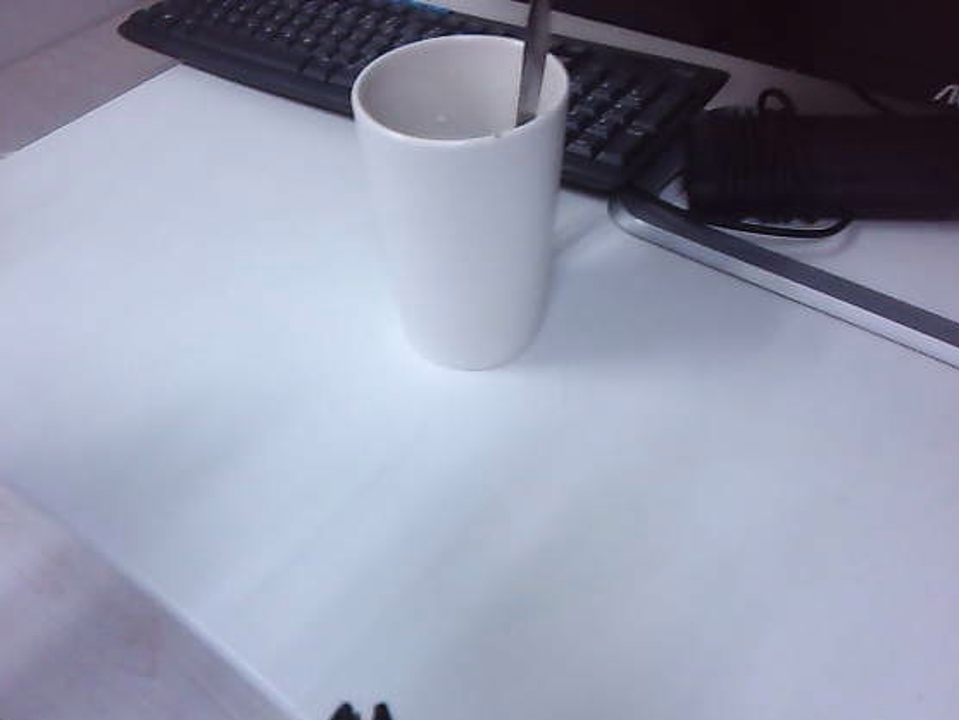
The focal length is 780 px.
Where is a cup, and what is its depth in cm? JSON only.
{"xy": [464, 180], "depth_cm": 29.0}
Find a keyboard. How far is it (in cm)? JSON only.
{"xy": [302, 50], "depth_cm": 54.7}
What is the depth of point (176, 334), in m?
0.401
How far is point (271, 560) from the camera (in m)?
0.311
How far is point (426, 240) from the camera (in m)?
0.317
